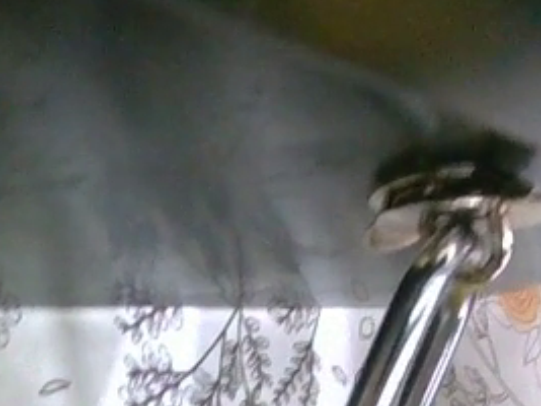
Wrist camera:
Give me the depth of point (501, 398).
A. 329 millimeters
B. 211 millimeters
B

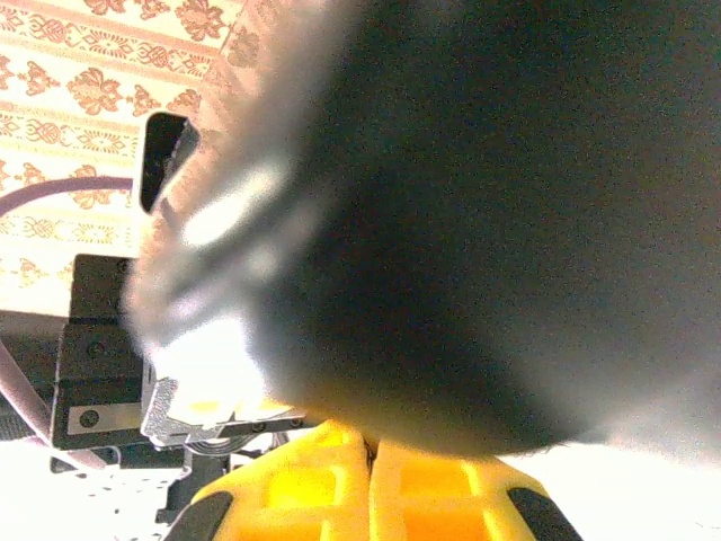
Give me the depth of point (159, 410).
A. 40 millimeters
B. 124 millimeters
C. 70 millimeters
B

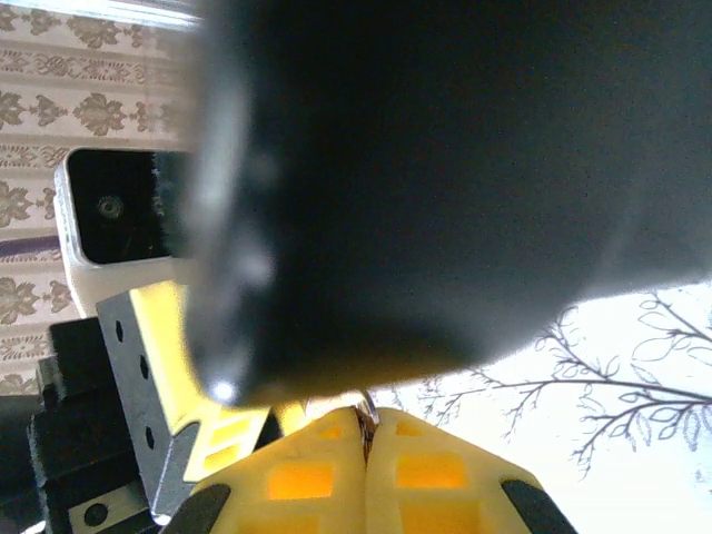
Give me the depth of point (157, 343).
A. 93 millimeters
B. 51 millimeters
A

